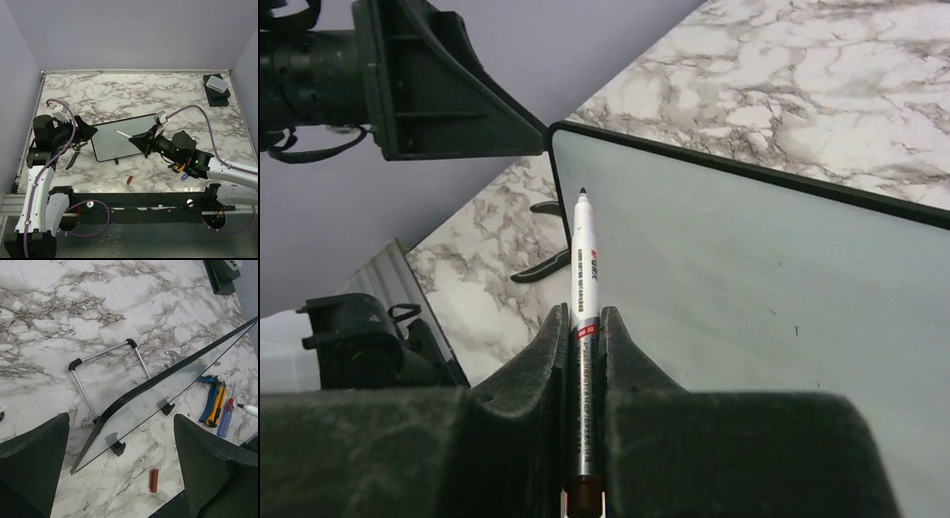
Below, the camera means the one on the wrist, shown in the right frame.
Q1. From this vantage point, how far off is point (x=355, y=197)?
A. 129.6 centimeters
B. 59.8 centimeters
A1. B

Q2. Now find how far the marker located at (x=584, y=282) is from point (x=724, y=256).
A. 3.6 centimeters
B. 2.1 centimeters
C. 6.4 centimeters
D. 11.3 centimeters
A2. D

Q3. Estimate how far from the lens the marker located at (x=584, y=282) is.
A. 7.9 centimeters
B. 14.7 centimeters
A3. B

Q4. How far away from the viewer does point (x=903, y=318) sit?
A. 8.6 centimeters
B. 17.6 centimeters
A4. B

